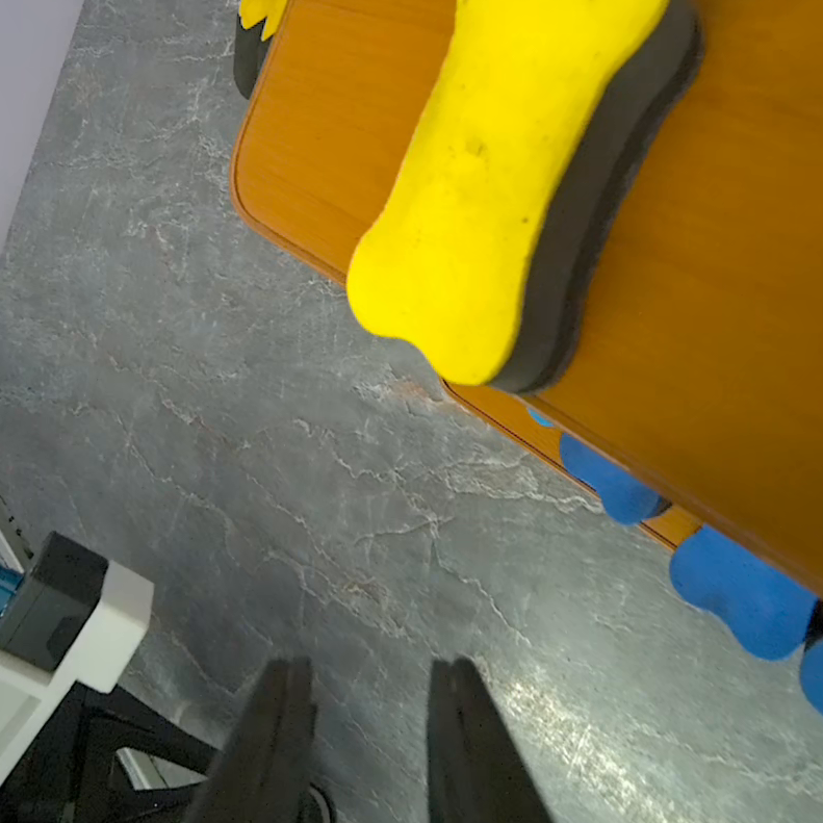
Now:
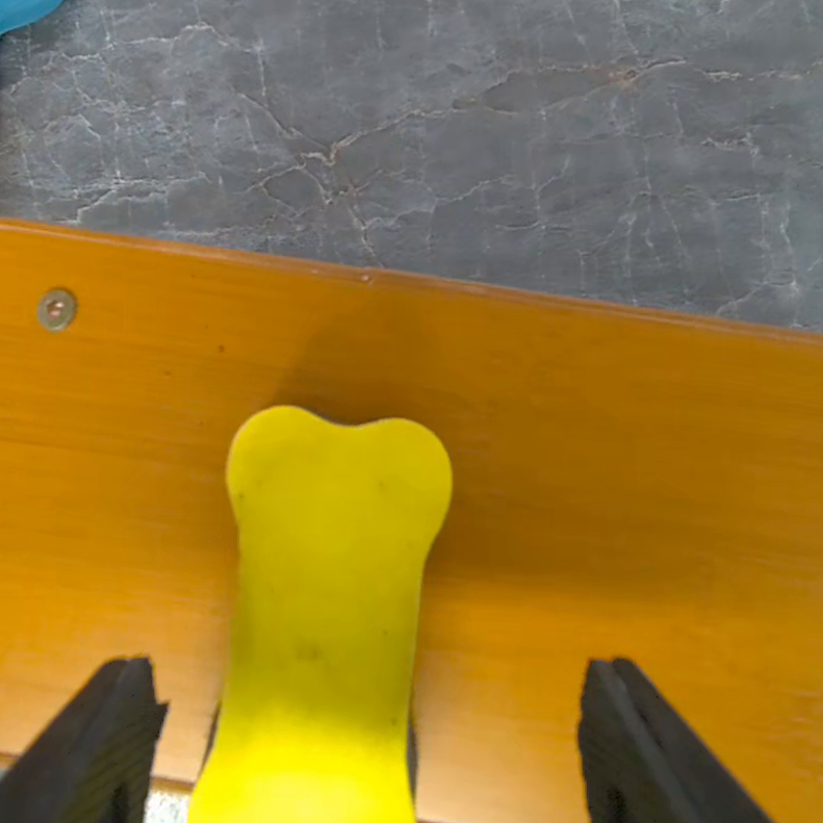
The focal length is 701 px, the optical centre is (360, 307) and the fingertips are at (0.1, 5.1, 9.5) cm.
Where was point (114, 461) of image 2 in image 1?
[412, 30]
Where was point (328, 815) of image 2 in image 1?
[450, 293]
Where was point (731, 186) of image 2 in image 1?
out of view
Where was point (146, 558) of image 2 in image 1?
[410, 116]
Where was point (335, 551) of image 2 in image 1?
[527, 55]
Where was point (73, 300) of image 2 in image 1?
out of view
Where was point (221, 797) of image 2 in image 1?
[373, 261]
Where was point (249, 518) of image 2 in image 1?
[465, 21]
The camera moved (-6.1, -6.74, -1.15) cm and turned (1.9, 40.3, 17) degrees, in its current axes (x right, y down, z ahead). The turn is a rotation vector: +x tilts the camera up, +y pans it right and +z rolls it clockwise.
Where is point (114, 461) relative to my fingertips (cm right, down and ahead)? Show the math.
Match in image 1: (412, 30)
Lens distortion: small, but non-square pixels can throw off triangulation
Estimated depth ≈ 14.0 cm
Right of the camera ≈ -4.9 cm
Down from the camera ≈ 2.9 cm
Offset = (right, down, depth) - fingertips = (-4.9, 2.9, 14.0) - (0.1, 5.1, 9.5) = (-5.0, -2.2, 4.5) cm
Between the fingers? no
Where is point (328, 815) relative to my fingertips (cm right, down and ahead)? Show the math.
Match in image 1: (450, 293)
Lens distortion: small
Without the rotation = (450, 293) rotated by (-1.9, -40.3, -17) degrees = (-92, 371)
Parallax in y = 371 - 815 = -444 px
Pixels from centre = 371 - 307 = 64 px
Depth = (focal length * move down - pixels from centre * move ahead) / parallax = (701 * (-6.74) - 64 * (-1.15)) / (-444) = (-4724.74 - (-73.6)) / (-444) = -4651.14 / (-444) = 10.5 cm
Right of the camera ≈ -0.5 cm
Down from the camera ≈ 7.1 cm
Offset = (right, down, depth) - fingertips = (-0.5, 7.1, 10.5) - (0.1, 5.1, 9.5) = (-0.6, 2.0, 1.0) cm
Between the fingers? no
